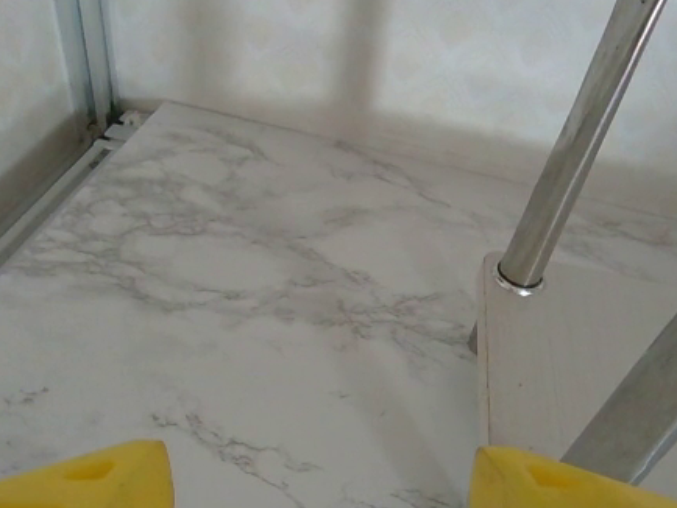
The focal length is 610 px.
Would you say point x=537, y=486 lies more than 0.05 meters from where the camera is?

Yes

How far is point x=412, y=215 from me, looking through this camera?

0.506 meters

Point x=624, y=460 vs point x=401, y=499, which is nearer the lens?

Point x=624, y=460

What's the z-distance of point x=336, y=357 from the camera?

0.386 meters

What's the camera's distance to point x=515, y=39?

0.486 meters

